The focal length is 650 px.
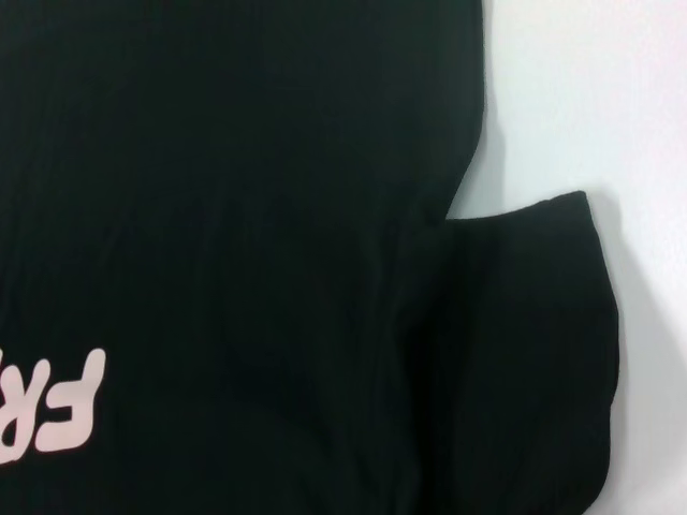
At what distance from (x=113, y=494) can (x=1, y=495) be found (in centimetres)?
7.0

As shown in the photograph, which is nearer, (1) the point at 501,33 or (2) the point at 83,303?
(1) the point at 501,33

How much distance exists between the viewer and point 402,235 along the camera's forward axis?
0.248m

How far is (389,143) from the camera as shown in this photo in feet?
0.909

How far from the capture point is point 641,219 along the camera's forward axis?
0.718 feet

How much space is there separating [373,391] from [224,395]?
7.0 centimetres

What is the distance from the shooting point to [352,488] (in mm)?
226

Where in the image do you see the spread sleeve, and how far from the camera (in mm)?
(526,354), 218 mm

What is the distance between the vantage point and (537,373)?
0.702 feet

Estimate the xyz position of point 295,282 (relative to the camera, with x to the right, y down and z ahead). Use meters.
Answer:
(-0.023, 0.010, 0.272)

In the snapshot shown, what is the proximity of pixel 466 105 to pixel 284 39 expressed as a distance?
4.53 inches

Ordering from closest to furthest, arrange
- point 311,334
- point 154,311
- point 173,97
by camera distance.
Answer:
point 311,334
point 154,311
point 173,97

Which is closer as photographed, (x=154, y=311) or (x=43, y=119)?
(x=154, y=311)

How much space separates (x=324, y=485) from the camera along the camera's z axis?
0.761 ft

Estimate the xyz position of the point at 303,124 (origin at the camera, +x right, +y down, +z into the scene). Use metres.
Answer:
(-0.022, -0.063, 0.305)

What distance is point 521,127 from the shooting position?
0.830 feet

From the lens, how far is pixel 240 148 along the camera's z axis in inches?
12.51

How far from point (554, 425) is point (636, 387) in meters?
0.027
